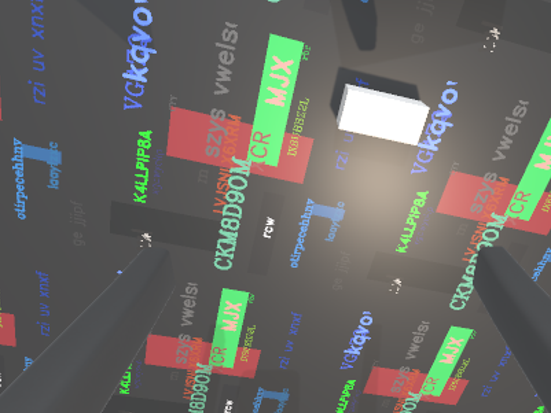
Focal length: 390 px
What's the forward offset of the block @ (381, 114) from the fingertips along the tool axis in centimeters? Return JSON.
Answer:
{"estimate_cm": 11.4}
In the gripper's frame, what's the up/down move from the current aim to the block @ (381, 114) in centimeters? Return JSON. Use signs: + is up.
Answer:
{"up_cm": 2.6}
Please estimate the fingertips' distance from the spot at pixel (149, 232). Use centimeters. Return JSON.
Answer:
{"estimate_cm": 19.2}
